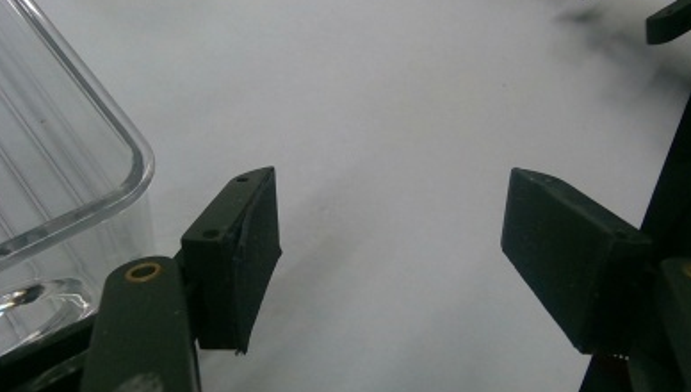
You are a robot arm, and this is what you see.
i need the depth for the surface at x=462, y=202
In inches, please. I'd say 7.4 in.
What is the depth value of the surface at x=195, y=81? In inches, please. The surface at x=195, y=81 sits about 7.0 in away.
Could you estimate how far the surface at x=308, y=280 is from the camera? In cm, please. The camera is 14.7 cm from the surface at x=308, y=280.
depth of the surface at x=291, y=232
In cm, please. Looks like 15.5 cm.
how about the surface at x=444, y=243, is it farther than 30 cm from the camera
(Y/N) N
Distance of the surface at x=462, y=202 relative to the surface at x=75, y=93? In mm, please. Estimated: 175 mm.
